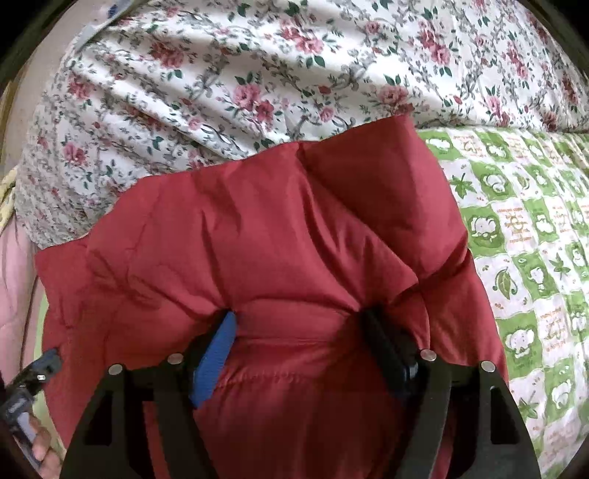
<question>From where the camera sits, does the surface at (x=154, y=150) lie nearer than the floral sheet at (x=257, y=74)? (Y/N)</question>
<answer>N.</answer>
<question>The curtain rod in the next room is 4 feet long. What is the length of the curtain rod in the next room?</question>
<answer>The curtain rod in the next room is 4 feet long.</answer>
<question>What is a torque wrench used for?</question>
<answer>It is used to tighten a bolt or nut to a set amount of torque.</answer>
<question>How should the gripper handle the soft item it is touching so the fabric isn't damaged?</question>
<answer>Pinch a fold of the fabric gently and lift it slowly, without dragging or twisting it.</answer>
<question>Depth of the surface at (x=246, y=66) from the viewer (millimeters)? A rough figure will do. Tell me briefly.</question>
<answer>Seen from the camera, the surface at (x=246, y=66) lies at a depth of 158 mm.</answer>
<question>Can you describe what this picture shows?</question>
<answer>Black gripper fingers are pressed into a puffy dark red fabric item, with flower-patterned fabric behind it and a green and white animal-print fabric to the right.</answer>
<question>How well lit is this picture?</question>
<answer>Brightly and fairly evenly lit.</answer>
